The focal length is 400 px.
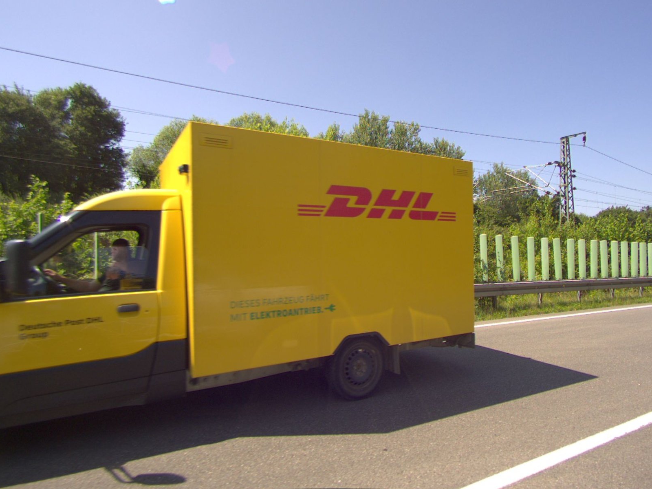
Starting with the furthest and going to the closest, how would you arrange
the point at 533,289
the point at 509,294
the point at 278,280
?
the point at 533,289
the point at 509,294
the point at 278,280

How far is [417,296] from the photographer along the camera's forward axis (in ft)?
14.2

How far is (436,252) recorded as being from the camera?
14.6 feet

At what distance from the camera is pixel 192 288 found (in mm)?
3323

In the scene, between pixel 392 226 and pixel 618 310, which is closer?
pixel 392 226

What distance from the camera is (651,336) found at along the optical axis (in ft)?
22.7

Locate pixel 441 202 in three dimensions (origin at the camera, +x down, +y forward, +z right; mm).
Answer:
(-456, 4498, 1306)

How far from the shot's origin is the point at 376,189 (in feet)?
13.4

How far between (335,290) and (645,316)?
897 centimetres

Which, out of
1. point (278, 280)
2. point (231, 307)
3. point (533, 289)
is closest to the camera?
point (231, 307)

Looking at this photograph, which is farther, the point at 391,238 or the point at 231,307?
the point at 391,238

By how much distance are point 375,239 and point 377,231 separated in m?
0.09

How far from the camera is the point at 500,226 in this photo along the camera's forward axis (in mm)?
4962

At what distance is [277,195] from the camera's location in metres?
4.20

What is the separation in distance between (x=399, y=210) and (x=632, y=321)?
7.39m

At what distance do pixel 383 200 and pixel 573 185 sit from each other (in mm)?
30640

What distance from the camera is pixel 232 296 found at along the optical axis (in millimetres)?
3509

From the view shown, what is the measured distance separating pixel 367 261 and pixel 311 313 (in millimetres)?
782

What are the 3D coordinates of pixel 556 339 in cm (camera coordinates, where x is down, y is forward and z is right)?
(153, 656, 385)

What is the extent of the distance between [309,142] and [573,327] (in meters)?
7.03

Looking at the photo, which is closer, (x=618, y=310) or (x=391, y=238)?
(x=391, y=238)

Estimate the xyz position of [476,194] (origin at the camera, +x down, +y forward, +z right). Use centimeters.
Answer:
(-58, 478, 182)

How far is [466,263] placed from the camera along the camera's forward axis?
4689 mm
